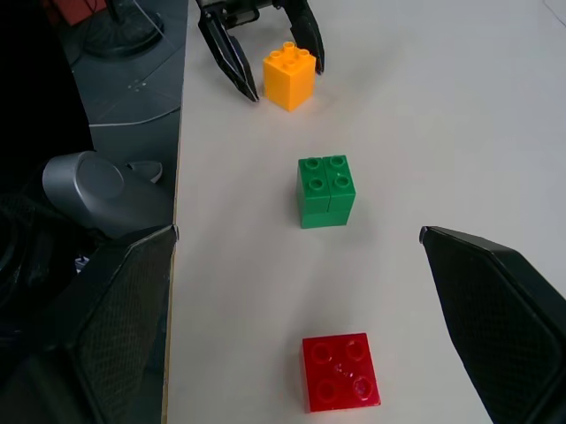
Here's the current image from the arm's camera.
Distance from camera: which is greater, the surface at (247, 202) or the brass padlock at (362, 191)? Not visible
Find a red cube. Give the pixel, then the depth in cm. (340, 370), 16 cm
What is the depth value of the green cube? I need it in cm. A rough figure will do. 21
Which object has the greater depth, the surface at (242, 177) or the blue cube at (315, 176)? Not in view
